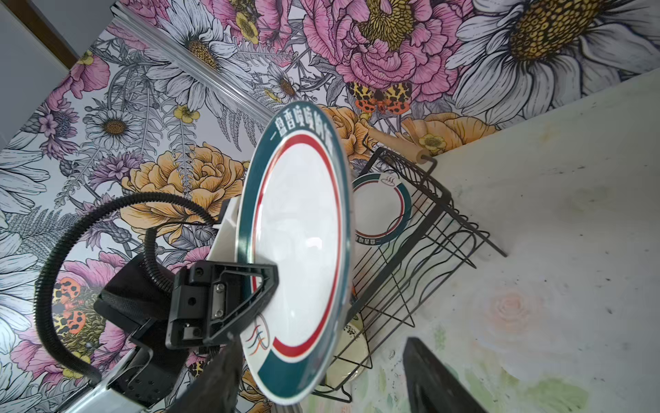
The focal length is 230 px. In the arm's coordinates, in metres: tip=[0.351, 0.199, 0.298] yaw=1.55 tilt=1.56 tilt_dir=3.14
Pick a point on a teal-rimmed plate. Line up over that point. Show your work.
Teal-rimmed plate: pixel (294, 233)
Going straight down, the gripper lands at: (332, 356)
Offset right in the picture ≈ -0.012 m
Offset up in the picture ≈ 0.088 m
Picture right, in the arm's axes = (cos(yaw), sin(yaw)) = (cos(1.55), sin(1.55)) = (0.021, 1.000)
Picture up, in the arm's axes = (-sin(yaw), cos(yaw)) = (-1.000, 0.021)
Move = offset right × picture right + offset up × picture up = -0.012 × (0.021, 1.000) + 0.088 × (-1.000, 0.021) = (-0.088, -0.010) m
Goal = tip + move = (0.351, 0.199) + (-0.088, -0.010) = (0.263, 0.189) m
Distance to move = √((-0.088)² + (-0.010)²) = 0.089 m
Lined up before moving (within 0.02 m)? 0.089 ≥ 0.02, so no
